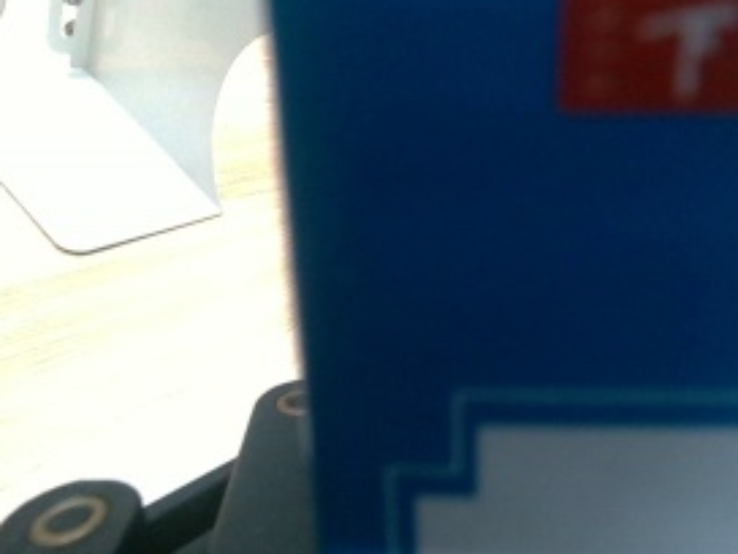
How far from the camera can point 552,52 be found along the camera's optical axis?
36 millimetres

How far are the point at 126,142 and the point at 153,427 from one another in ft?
0.587

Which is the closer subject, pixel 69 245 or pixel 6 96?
pixel 69 245

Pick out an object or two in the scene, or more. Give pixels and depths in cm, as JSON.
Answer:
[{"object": "book", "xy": [679, 286], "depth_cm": 3.9}]

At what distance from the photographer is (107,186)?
321mm

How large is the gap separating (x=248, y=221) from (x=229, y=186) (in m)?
0.030

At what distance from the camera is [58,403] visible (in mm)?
237

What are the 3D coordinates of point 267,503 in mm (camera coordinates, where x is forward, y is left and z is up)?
(68, 11, -26)

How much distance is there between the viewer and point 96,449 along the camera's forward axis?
230mm

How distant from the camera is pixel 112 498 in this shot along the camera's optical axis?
0.242ft

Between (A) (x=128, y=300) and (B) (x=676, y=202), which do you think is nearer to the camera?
(B) (x=676, y=202)

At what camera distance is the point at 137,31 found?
338mm

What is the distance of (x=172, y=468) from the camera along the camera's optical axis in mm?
236

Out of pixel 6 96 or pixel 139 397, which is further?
pixel 6 96

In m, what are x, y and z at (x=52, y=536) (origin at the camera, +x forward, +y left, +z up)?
(0.068, 0.034, -0.028)

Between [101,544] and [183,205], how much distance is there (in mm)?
283

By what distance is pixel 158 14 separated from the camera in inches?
12.71

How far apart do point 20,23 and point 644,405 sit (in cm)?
44.8
